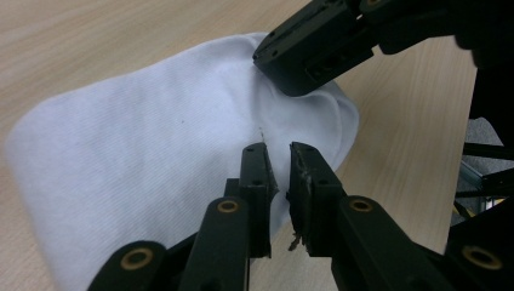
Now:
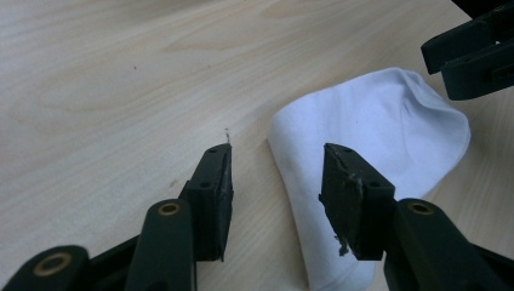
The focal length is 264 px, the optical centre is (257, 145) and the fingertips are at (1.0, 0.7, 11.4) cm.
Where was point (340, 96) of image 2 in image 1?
[143, 85]
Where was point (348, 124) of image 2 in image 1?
[165, 126]
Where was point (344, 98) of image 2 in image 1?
[155, 87]
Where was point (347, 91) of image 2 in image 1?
[161, 76]
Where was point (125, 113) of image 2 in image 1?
out of view
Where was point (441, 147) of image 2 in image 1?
[319, 139]
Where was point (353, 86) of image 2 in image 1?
[174, 67]
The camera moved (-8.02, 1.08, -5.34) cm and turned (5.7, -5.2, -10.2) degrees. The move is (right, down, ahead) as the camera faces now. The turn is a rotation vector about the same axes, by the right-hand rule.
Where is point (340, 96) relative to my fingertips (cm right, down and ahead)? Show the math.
Same point in image 1: (143, 85)
Lens distortion: small
Without the rotation = (143, 85) rotated by (-5.7, 5.2, 10.2) degrees = (182, 97)
Shift in x = 182 − 340 = -158 px
Pixels from centre = 182 − 257 = -75 px
Depth = (focal length × move right − pixels from centre × move ahead) / shift = (264 × (-8.02) − (-75) × (-5.34)) / (-158) = (-2117.28 − 400.5) / (-158) = -2517.78 / (-158) = 15.9 cm
Right of the camera = (x − centre x) × depth / focal length = (340 − 257) × 15.9 / 264 = 5.0 cm
Down from the camera = (y − centre y) × depth / focal length = (96 − 145) × 15.9 / 264 = -3.0 cm
From the fingertips = (right, down, depth) − fingertips = (5.0, -3.0, 15.9) − (1.0, 0.7, 11.4) = (4.0, -3.7, 4.5) cm
If I closed now, would that point be between the fingertips? no
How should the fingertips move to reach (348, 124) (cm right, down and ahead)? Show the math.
Same point in image 1: (165, 126)
Lens distortion: small
Without the rotation = (165, 126) rotated by (-5.7, 5.2, 10.2) degrees = (194, 139)
Shift in x = 194 − 348 = -154 px
Pixels from centre = 194 − 257 = -63 px
Depth = (focal length × move right − pixels from centre × move ahead) / shift = (264 × (-8.02) − (-63) × (-5.34)) / (-154) = (-2117.28 − 336.42) / (-154) = -2453.7 / (-154) = 15.9 cm
Right of the camera = (x − centre x) × depth / focal length = (348 − 257) × 15.9 / 264 = 5.5 cm
Down from the camera = (y − centre y) × depth / focal length = (124 − 145) × 15.9 / 264 = -1.3 cm
From the fingertips = (right, down, depth) − fingertips = (5.5, -1.3, 15.9) − (1.0, 0.7, 11.4) = (4.5, -2.0, 4.5) cm
If I closed now, would that point be between the fingertips? no
